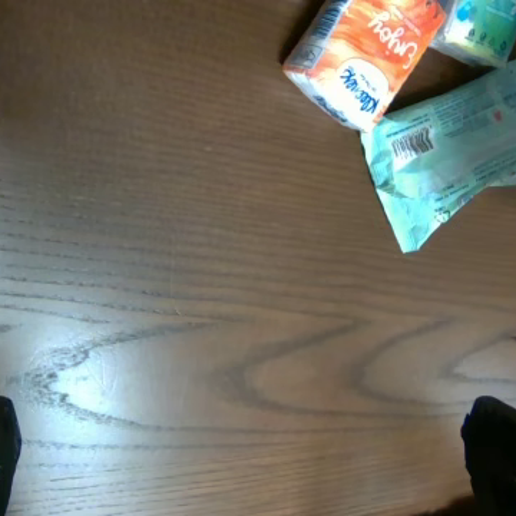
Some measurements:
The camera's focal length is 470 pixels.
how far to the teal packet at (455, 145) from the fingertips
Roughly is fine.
9 inches
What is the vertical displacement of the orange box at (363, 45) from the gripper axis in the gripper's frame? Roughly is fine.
up: 3 inches
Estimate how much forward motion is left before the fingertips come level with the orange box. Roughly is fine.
7 inches
